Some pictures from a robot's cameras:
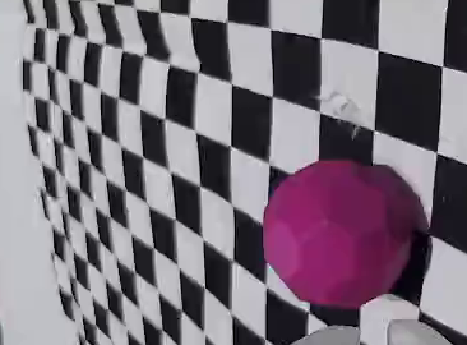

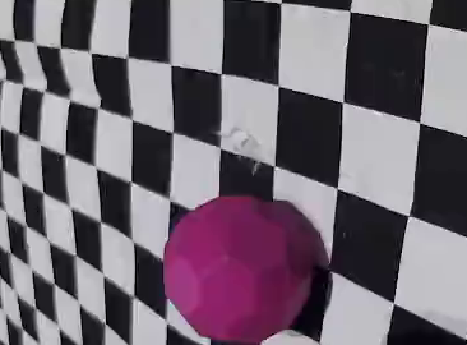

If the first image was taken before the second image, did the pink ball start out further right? yes
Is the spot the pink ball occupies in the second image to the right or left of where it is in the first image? left
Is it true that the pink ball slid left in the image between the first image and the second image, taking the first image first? yes
